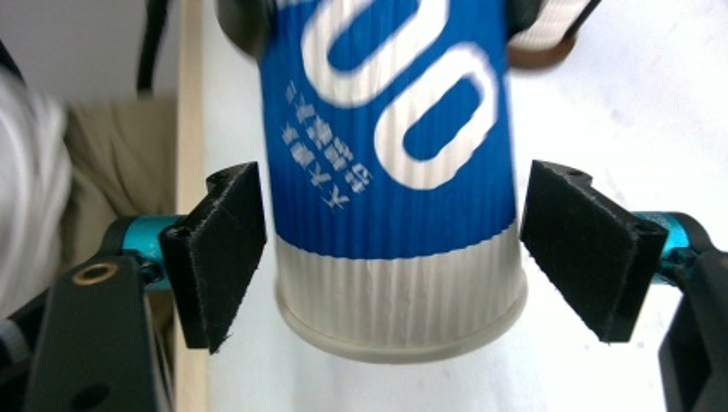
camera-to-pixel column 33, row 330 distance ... 64 mm.
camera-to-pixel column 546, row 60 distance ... 286 mm.
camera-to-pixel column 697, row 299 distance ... 64 mm.
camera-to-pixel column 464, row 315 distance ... 103 mm.
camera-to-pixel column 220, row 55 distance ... 251 mm.
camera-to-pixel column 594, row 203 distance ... 80 mm.
